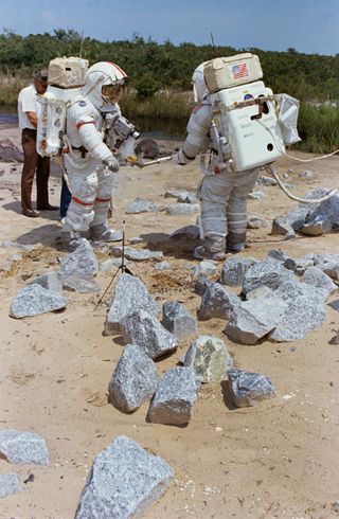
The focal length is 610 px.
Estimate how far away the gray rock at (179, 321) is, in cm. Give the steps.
Edges: (179, 301), (179, 341)
True span ~ 27.6 cm
Apparent span = 341 - 301 = 40 px
Depth = focal length * true span / apparent span = 610 * 27.6 / 40 = 420.9 cm
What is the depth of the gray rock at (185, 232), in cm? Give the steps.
Edges: (170, 234), (199, 235)
True span ~ 33.0 cm
Apparent span = sqrt((199 - 170)**2 + (235 - 234)**2) = 29 px
Depth = focal length * true span / apparent span = 610 * 33.0 / 29 = 694.1 cm
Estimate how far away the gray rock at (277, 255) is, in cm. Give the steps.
Edges: (269, 251), (287, 257)
True span ~ 18.5 cm
Apparent span = sqrt((287 - 269)**2 + (257 - 251)**2) = 19 px
Depth = focal length * true span / apparent span = 610 * 18.5 / 19 = 593.9 cm
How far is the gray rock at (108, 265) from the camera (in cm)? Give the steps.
Edges: (100, 266), (114, 266)
True span ~ 14.0 cm
Apparent span = 114 - 100 = 14 px
Depth = focal length * true span / apparent span = 610 * 14.0 / 14 = 610.0 cm
